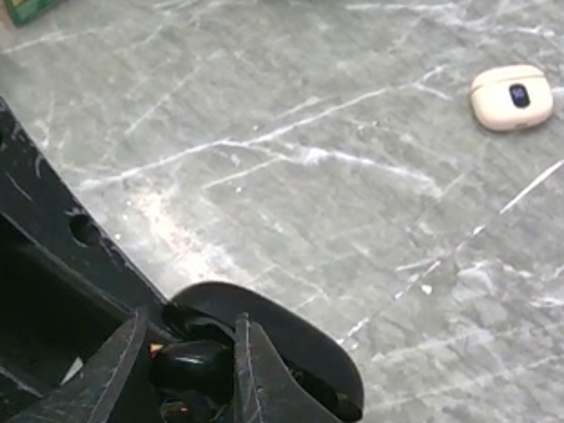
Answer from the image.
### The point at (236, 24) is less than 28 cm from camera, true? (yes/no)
no

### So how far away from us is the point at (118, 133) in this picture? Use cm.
Somewhere near 51.5 cm.

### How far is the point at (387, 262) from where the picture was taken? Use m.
About 0.481 m from the camera.

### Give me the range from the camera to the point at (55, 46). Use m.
The camera is 0.543 m from the point at (55, 46).

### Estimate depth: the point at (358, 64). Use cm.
About 54.3 cm from the camera.

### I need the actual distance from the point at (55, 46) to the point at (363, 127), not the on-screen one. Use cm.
Roughly 24.3 cm in a straight line.

